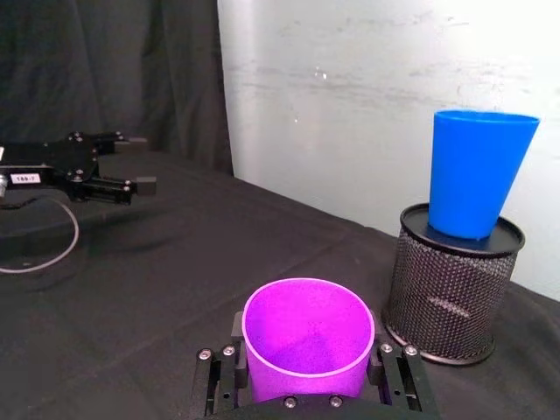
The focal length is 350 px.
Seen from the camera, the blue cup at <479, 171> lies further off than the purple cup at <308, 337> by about 53 mm.
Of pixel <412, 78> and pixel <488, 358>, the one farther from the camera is pixel <412, 78>.
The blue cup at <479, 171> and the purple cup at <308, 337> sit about 152 mm from each other.
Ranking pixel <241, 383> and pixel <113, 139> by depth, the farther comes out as pixel <113, 139>.
